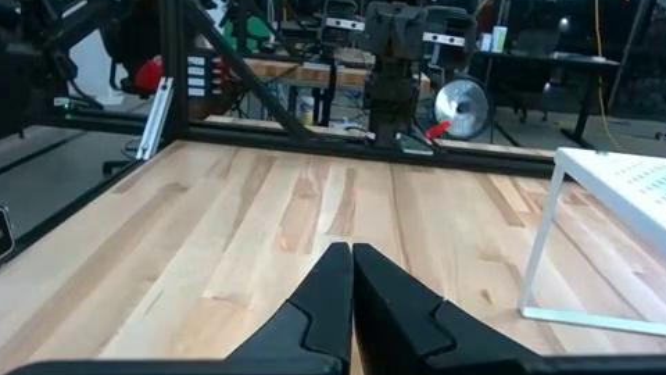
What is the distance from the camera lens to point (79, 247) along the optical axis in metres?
0.438

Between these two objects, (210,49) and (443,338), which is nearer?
(443,338)

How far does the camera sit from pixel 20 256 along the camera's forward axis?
411 millimetres

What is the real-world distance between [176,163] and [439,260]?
0.417m

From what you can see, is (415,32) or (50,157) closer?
(415,32)

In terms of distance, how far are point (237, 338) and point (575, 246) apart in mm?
418

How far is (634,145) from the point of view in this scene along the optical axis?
3995 millimetres

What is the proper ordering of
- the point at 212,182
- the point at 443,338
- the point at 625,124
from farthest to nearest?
the point at 625,124 → the point at 212,182 → the point at 443,338

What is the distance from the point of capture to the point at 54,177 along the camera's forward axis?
2.572 metres

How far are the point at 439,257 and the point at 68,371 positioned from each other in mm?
481

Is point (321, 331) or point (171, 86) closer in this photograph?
point (321, 331)

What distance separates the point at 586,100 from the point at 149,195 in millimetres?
4585

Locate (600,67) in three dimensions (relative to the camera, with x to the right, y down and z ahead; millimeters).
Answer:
(2402, -1081, 4126)

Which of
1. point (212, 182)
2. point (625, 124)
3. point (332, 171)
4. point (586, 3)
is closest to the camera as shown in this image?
point (212, 182)

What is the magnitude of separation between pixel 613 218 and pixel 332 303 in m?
0.686

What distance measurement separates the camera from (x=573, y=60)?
4063 millimetres

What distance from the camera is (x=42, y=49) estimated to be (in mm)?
726

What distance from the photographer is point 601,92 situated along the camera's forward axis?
14.265 ft

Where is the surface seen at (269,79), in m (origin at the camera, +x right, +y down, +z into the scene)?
(-0.242, -0.409, 1.717)

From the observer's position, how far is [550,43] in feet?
13.288

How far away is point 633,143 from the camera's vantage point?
4.048 m

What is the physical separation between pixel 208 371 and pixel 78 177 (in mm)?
2971

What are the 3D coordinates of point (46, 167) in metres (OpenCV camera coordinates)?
(-1.754, -0.123, 2.692)
